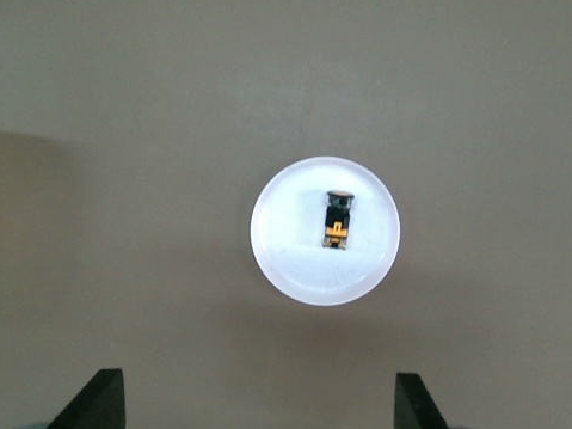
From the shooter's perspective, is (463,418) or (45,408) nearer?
(463,418)

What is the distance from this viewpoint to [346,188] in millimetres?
582

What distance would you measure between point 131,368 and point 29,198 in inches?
10.48

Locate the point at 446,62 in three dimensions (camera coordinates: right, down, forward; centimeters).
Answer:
(19.7, -18.6, 56.2)

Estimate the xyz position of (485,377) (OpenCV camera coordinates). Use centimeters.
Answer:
(26.1, 21.2, 59.5)

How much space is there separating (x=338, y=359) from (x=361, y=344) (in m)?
0.036

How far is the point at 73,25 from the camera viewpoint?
1.942 feet

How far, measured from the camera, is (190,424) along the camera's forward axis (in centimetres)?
63.2

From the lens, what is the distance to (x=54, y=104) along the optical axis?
0.604 m

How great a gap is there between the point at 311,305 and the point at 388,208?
161 mm

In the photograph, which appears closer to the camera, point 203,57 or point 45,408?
point 203,57

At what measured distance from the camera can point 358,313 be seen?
600 mm

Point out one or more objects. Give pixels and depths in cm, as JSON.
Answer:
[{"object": "plate", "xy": [289, 251], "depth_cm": 59.4}]

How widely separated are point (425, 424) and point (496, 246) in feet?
1.699

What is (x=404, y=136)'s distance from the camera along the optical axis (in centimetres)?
57.5

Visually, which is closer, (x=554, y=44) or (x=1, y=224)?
(x=554, y=44)

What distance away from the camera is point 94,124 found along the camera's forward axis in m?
0.602

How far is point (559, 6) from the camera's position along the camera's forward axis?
546mm
